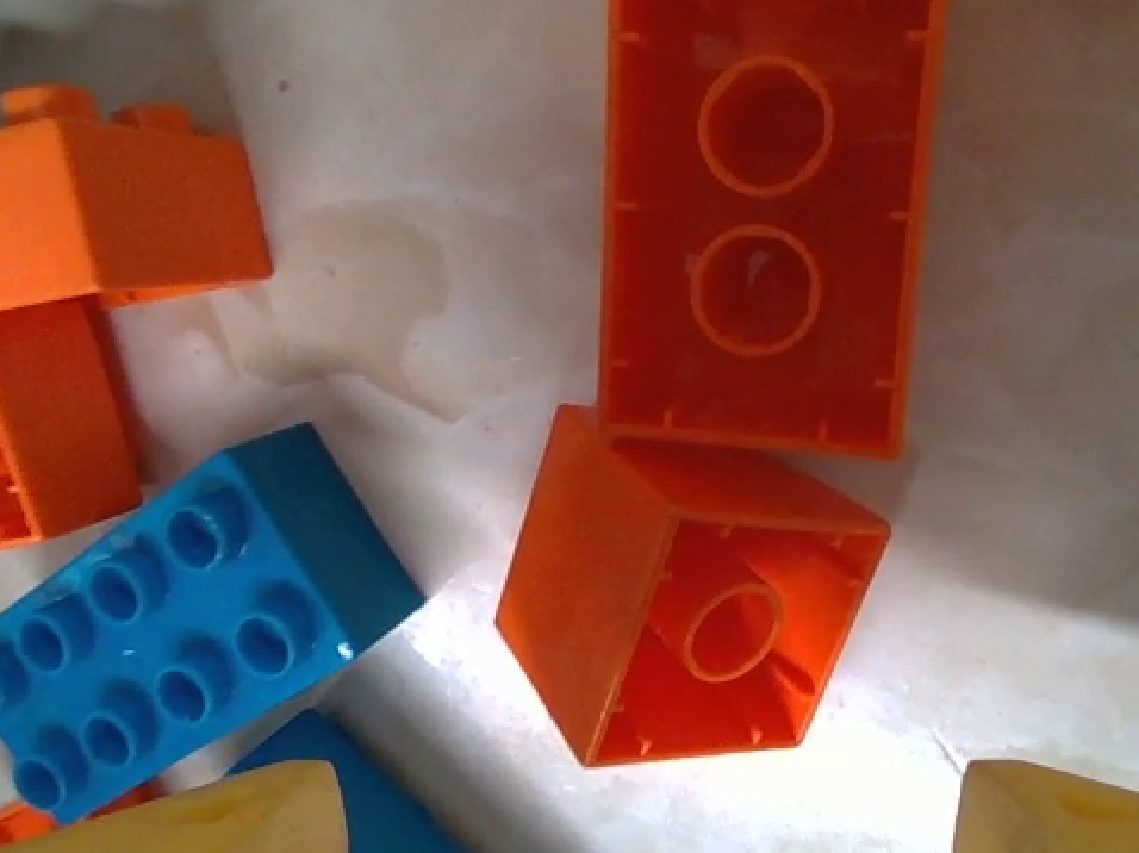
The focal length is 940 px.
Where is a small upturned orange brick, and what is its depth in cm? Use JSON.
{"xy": [692, 587], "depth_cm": 10.0}
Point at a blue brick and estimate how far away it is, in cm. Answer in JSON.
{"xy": [179, 611], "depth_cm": 12.6}
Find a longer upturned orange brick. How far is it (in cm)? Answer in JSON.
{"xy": [770, 194], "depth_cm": 9.1}
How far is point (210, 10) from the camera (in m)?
0.125
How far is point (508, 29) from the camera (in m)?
0.116
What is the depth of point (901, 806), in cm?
12.6
